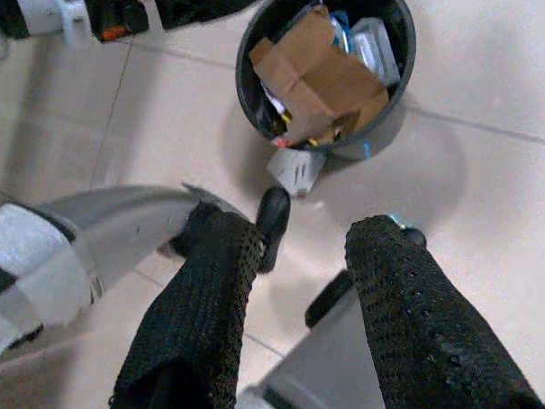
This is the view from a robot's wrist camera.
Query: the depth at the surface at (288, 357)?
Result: Approximately 21.4 cm
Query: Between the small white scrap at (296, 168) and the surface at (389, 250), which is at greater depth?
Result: The small white scrap at (296, 168)
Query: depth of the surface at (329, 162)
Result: Approximately 69.4 cm
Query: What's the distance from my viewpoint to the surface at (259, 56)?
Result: Approximately 54.9 cm
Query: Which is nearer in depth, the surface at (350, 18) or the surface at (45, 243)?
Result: The surface at (45, 243)
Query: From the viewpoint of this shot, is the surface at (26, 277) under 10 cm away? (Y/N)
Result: N
